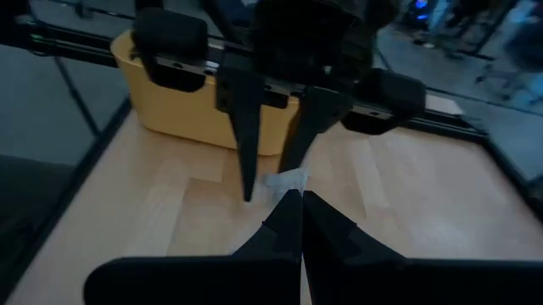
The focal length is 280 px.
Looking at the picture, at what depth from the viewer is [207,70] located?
18.7 centimetres

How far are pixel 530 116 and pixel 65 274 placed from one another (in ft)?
13.372

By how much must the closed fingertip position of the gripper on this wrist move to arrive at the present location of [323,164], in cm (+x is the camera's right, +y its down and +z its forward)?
(7.1, -0.1, 34.6)

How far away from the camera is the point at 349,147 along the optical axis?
1.655 ft

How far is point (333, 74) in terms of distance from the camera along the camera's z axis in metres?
0.180

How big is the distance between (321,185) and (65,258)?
32.2 centimetres

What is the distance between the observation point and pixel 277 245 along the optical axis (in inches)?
2.46

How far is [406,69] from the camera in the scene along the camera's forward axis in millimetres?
3148

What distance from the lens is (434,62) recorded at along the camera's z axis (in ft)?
11.577

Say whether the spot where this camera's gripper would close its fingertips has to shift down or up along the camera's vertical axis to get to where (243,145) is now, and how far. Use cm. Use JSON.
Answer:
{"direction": "up", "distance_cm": 2.4}

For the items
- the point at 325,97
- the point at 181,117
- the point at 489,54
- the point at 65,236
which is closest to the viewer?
the point at 325,97

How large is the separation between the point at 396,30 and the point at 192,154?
15.269 ft

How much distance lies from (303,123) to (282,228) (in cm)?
11.4

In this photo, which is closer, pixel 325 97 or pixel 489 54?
pixel 325 97

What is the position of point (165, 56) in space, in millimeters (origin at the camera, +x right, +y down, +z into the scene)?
(-68, -61, 169)

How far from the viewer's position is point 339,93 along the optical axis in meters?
0.176

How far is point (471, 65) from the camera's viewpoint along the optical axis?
3765mm

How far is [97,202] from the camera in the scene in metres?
0.320

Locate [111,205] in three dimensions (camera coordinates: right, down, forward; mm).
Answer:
(-192, 61, 321)

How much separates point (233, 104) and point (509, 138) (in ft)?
10.552

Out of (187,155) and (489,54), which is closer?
(187,155)

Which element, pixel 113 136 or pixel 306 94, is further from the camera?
pixel 113 136

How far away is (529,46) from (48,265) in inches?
171.07

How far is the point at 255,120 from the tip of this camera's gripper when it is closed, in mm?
77

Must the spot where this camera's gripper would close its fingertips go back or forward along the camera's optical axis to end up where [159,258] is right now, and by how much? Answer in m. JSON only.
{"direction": "back", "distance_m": 0.074}

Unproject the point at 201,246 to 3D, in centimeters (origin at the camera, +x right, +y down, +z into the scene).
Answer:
(-8.3, 10.6, 31.1)

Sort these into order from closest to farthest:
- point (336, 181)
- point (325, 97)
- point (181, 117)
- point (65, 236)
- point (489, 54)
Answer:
point (325, 97) → point (65, 236) → point (181, 117) → point (336, 181) → point (489, 54)
